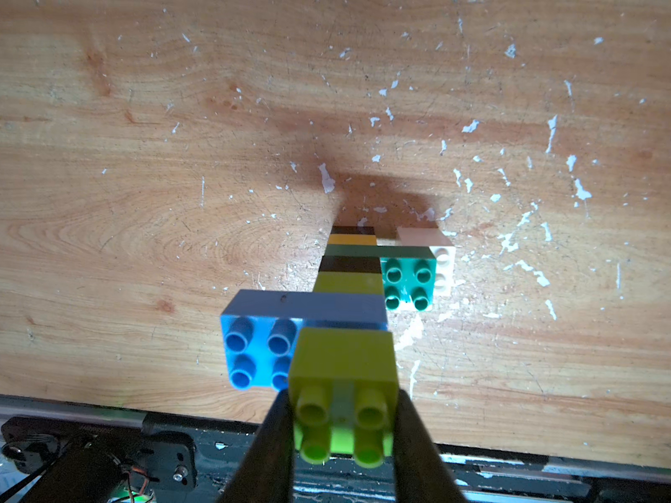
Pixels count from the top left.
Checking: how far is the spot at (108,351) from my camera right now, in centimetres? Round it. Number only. 27
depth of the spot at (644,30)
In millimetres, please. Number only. 159
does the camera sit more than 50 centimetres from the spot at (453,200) No
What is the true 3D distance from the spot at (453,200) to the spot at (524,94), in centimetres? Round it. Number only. 7
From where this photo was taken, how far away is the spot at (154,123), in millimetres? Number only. 196
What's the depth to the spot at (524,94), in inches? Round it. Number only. 7
